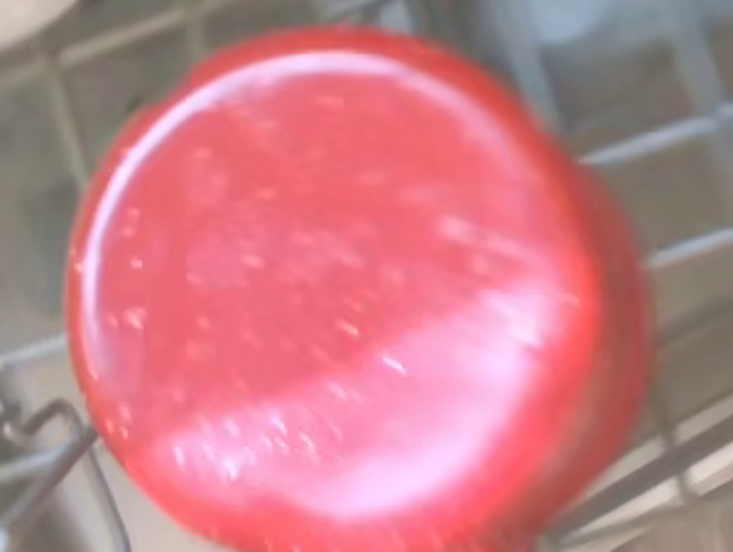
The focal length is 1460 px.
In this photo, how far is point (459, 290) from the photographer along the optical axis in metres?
0.211

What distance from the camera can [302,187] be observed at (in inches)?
8.62

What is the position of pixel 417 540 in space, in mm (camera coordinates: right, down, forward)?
(7, 38, 214)

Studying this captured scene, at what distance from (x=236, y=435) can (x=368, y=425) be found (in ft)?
0.067

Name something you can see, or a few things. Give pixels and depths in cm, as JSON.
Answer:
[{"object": "small red mug cup", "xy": [359, 298], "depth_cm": 21.5}]

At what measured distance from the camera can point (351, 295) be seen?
0.216 m

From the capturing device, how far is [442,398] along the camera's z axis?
211mm

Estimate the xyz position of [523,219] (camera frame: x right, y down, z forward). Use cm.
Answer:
(2.3, -0.8, 21.0)

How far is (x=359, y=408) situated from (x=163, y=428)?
0.031 m

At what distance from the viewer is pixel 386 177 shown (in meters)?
0.216

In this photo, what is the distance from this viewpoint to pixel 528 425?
0.685 feet

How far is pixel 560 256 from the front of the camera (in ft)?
0.686

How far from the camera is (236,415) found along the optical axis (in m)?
0.220

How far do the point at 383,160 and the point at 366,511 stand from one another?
5.1 centimetres
